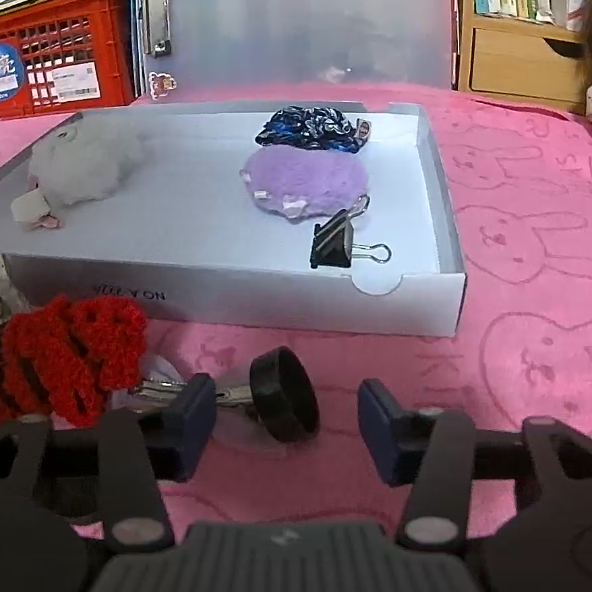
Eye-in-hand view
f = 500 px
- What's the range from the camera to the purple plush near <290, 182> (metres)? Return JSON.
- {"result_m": 0.281}
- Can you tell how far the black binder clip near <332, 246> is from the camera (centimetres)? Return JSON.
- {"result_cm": 25.4}
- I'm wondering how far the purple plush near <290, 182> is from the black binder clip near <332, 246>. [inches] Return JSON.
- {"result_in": 2.0}
